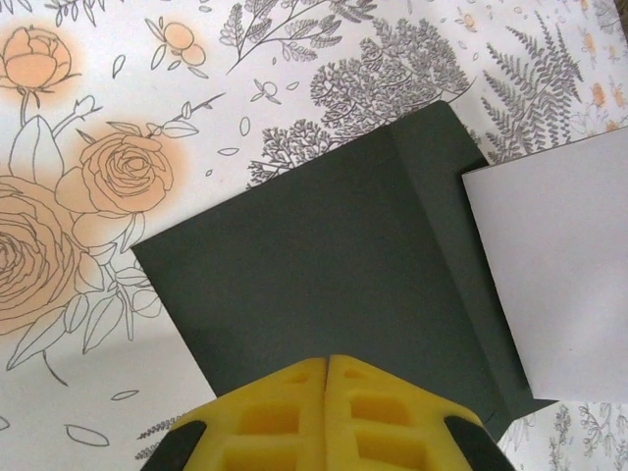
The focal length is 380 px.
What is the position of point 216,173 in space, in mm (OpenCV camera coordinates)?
(-36, -22, 136)

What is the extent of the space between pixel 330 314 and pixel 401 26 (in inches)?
5.88

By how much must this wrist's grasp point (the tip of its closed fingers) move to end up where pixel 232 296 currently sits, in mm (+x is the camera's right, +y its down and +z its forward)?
(-32, -13, 40)

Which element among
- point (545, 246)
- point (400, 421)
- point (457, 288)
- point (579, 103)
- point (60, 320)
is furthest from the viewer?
point (579, 103)

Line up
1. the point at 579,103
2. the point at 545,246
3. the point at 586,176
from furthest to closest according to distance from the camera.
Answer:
1. the point at 579,103
2. the point at 545,246
3. the point at 586,176

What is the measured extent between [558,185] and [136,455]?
0.599 ft

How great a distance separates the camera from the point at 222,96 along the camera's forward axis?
0.460 feet

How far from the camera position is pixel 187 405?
12.4 cm

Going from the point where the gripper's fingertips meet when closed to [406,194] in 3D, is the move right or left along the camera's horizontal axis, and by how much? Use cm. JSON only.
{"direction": "right", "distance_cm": 4.1}

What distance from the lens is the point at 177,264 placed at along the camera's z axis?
4.95 inches

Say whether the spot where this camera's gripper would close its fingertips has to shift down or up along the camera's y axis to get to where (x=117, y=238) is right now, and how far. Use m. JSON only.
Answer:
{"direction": "up", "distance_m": 0.033}

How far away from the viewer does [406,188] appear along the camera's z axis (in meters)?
0.182

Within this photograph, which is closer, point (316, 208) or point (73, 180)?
point (73, 180)

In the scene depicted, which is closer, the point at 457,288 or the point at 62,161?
the point at 62,161

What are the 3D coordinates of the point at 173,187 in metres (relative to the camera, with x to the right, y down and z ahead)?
(-0.048, -0.016, 0.128)

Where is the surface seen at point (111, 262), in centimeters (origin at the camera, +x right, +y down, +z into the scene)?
(-6.3, 0.8, 11.6)

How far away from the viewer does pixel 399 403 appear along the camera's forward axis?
0.070 meters

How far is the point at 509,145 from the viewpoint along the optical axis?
235mm

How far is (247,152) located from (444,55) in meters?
0.136

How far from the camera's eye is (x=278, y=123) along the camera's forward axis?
0.151m

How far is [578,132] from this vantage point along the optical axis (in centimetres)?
28.4

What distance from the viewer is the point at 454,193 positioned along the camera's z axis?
0.194 metres

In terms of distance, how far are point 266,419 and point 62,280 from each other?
7.7cm

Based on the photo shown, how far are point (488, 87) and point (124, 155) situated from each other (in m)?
0.207

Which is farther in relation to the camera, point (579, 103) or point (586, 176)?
point (579, 103)

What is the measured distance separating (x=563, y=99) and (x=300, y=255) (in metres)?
0.250

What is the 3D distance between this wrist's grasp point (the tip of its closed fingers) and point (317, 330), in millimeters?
56
